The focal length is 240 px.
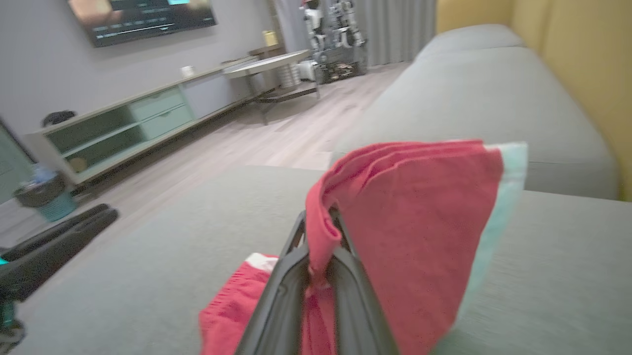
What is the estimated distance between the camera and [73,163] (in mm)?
1578

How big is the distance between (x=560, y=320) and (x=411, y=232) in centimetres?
15.6

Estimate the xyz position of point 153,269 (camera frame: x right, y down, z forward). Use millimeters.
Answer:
(-228, 101, 336)

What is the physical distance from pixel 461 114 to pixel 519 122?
112mm

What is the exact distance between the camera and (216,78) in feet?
7.57

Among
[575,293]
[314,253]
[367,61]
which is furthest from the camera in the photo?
[367,61]

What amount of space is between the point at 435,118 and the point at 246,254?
51.8 cm

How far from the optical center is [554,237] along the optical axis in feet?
0.76

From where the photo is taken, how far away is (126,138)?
1.92 meters

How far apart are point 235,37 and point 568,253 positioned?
3.44 metres

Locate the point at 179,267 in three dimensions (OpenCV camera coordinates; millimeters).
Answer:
(-182, 95, 322)

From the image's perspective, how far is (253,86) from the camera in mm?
2742

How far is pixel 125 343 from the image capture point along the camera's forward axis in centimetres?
25.4

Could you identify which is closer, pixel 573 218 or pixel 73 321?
pixel 573 218

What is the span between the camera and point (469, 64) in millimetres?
895

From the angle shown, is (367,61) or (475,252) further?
(367,61)

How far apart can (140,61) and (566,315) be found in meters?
2.78

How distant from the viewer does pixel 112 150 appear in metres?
1.84

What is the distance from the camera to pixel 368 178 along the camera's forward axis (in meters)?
0.12

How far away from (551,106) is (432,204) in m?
0.65

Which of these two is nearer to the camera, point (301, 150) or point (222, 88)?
point (301, 150)

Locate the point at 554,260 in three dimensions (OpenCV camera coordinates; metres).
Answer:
(0.215, 0.057, 0.210)

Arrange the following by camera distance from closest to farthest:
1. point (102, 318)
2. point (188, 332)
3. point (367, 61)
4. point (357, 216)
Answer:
point (357, 216)
point (188, 332)
point (102, 318)
point (367, 61)
